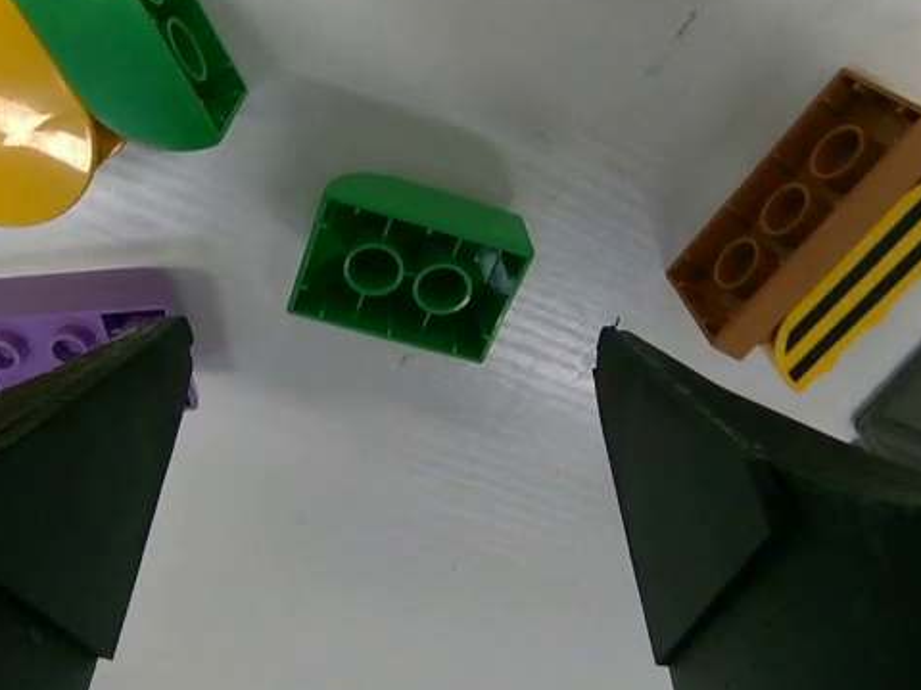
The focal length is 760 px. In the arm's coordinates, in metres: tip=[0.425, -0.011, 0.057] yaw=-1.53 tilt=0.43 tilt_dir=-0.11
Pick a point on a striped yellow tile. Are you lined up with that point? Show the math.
Striped yellow tile: pixel (889, 269)
Spot straight below the gripper: (385, 290)
Gap right in the picture ≈ 0.107 m
Gap up in the picture ≈ 0.010 m
Picture right, in the arm's axes = (cos(yaw), sin(yaw)) = (cos(-1.53), sin(-1.53)) = (0.041, -0.999)
Picture up, in the arm's axes = (-sin(yaw), cos(yaw)) = (0.999, 0.041)
Move = gap right * picture right + gap up * picture up = 0.107 * (0.041, -0.999) + 0.010 * (0.999, 0.041) = (0.014, -0.106) m
Target = tip + move = (0.425, -0.011) + (0.014, -0.106) = (0.439, -0.117) m
Distance to move = sqrt(0.014^2 + (-0.106)^2) = 0.107 m
Lined up (within 0.02 m)? 0.107 >= 0.02, so no
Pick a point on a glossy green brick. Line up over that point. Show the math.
Glossy green brick: pixel (409, 269)
Spot straight below the gripper: (385, 290)
Gap right in the picture ≈ 0.006 m
Gap up in the picture ≈ 0.005 m
Picture right, in the arm's axes = (cos(yaw), sin(yaw)) = (cos(-1.53), sin(-1.53)) = (0.041, -0.999)
Picture up, in the arm's axes = (-sin(yaw), cos(yaw)) = (0.999, 0.041)
Move = gap right * picture right + gap up * picture up = 0.006 * (0.041, -0.999) + 0.005 * (0.999, 0.041) = (0.005, -0.006) m
Target = tip + move = (0.425, -0.011) + (0.005, -0.006) = (0.430, -0.017) m
Distance to move = sqrt(0.005^2 + (-0.006)^2) = 0.008 m
Already lined up (within 0.02 m)? 0.008 < 0.02, so yes
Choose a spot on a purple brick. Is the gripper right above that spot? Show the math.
Purple brick: pixel (16, 336)
Spot straight below the gripper: (385, 290)
Gap right in the picture ≈ -0.085 m
Gap up in the picture ≈ -0.013 m
Picture right, in the arm's axes = (cos(yaw), sin(yaw)) = (cos(-1.53), sin(-1.53)) = (0.041, -0.999)
Picture up, in the arm's axes = (-sin(yaw), cos(yaw)) = (0.999, 0.041)
Move = gap right * picture right + gap up * picture up = -0.085 * (0.041, -0.999) + (-0.013) * (0.999, 0.041) = (-0.016, 0.084) m
Target = tip + move = (0.425, -0.011) + (-0.016, 0.084) = (0.409, 0.073) m
Distance to move = sqrt((-0.016)^2 + 0.084^2) = 0.086 m
Lined up (within 0.02 m)? 0.086 >= 0.02, so no
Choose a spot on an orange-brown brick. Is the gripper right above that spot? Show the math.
Orange-brown brick: pixel (802, 234)
Spot straight below the gripper: (385, 290)
Gap right in the picture ≈ 0.092 m
Gap up in the picture ≈ 0.014 m
Picture right, in the arm's axes = (cos(yaw), sin(yaw)) = (cos(-1.53), sin(-1.53)) = (0.041, -0.999)
Picture up, in the arm's axes = (-sin(yaw), cos(yaw)) = (0.999, 0.041)
Move = gap right * picture right + gap up * picture up = 0.092 * (0.041, -0.999) + 0.014 * (0.999, 0.041) = (0.018, -0.091) m
Target = tip + move = (0.425, -0.011) + (0.018, -0.091) = (0.443, -0.102) m
Distance to move = sqrt(0.018^2 + (-0.091)^2) = 0.093 m
Lined up (within 0.02 m)? 0.093 >= 0.02, so no
